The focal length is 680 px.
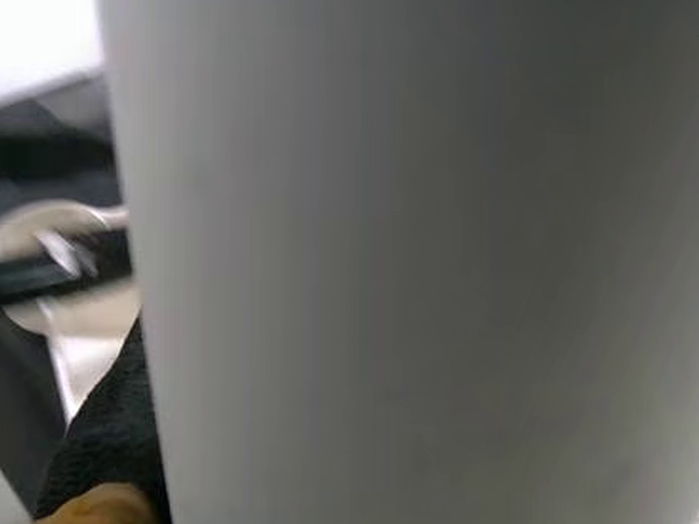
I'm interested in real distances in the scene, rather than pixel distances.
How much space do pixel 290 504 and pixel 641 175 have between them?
0.131ft

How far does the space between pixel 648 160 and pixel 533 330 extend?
0.050ft

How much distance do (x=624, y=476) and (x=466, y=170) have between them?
3.2 cm

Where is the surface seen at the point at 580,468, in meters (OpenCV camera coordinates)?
(0.020, 0.018, 0.060)

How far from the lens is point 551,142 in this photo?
0.169 feet

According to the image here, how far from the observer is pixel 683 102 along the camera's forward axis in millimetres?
52

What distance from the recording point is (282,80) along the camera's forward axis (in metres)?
0.05

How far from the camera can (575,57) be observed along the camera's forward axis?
50 millimetres

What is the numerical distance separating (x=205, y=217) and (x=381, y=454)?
2.5 cm

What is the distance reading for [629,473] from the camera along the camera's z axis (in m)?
0.06

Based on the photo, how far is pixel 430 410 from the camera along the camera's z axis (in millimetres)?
57

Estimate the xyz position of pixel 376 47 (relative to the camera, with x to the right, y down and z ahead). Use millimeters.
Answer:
(2, -16, 50)

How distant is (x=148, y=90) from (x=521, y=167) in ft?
0.10

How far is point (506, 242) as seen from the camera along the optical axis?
53 mm

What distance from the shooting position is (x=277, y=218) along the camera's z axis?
0.05 meters

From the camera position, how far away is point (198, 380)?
6.1 cm

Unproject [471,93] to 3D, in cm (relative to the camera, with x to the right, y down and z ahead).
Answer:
(0.9, -1.2, 5.0)
